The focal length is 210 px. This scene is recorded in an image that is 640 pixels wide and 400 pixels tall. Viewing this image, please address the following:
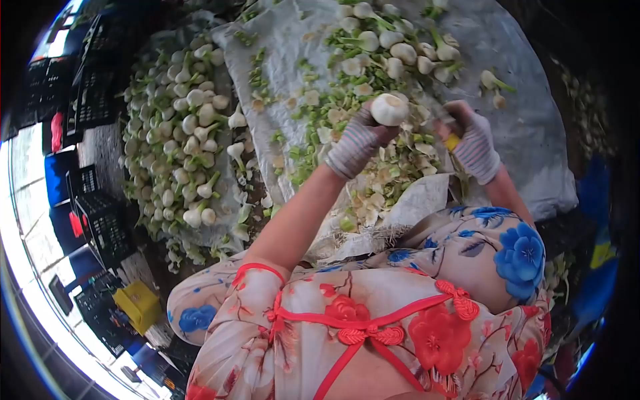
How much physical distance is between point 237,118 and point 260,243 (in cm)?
38.2

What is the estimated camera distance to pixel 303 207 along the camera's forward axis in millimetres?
278

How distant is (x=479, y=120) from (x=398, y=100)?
11.5 cm

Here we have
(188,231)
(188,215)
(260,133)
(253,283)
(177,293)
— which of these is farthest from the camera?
(188,231)

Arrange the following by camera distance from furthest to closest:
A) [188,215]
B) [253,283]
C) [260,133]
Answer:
[188,215]
[260,133]
[253,283]

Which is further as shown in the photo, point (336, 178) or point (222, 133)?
point (222, 133)

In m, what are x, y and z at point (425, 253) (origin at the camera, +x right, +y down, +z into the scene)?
(0.158, 0.067, 0.248)

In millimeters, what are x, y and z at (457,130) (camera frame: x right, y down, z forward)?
(186, -95, 199)

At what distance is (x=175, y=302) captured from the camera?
0.252 m

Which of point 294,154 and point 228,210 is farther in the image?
point 228,210

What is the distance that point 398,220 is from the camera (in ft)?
1.257

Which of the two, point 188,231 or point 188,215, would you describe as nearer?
point 188,215

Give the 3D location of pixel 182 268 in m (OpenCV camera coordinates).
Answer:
(-0.626, 0.308, 0.813)

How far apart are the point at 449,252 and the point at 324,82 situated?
0.469 meters

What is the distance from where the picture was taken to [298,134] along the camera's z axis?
19.94 inches

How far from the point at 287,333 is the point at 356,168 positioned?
0.226 metres

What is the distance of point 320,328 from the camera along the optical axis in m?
0.163

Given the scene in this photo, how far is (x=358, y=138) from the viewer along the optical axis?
256 millimetres

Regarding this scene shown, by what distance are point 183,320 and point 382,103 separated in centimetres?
44.1

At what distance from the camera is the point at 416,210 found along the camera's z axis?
41.5 centimetres

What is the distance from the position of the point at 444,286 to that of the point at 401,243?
27.0 cm

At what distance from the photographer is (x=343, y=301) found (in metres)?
0.195

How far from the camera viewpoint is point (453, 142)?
8.31 inches
